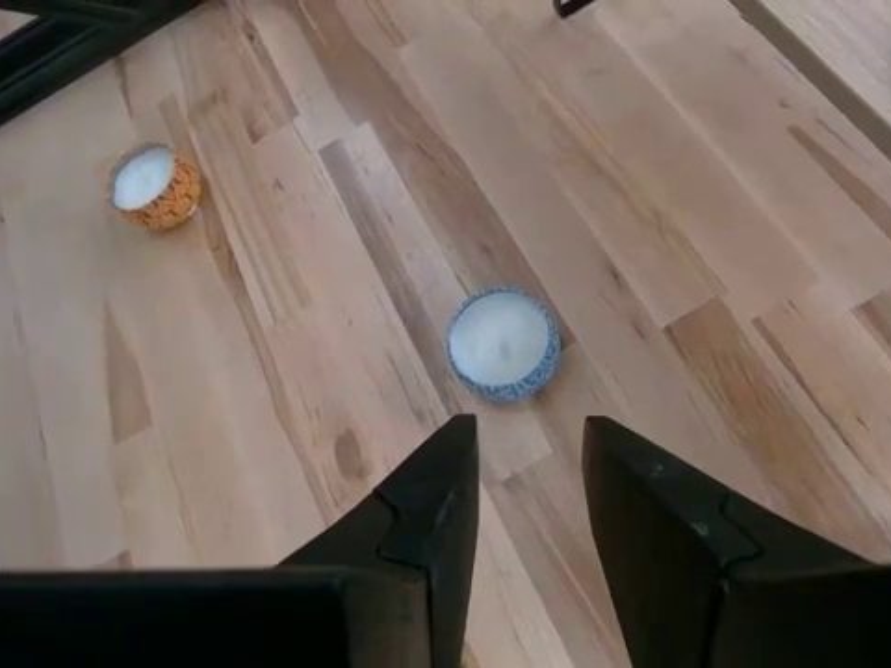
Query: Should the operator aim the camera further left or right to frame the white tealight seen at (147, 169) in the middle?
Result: left
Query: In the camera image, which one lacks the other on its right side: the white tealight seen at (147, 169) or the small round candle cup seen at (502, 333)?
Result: the small round candle cup
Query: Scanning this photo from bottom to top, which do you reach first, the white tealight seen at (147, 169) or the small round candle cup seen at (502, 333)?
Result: the small round candle cup
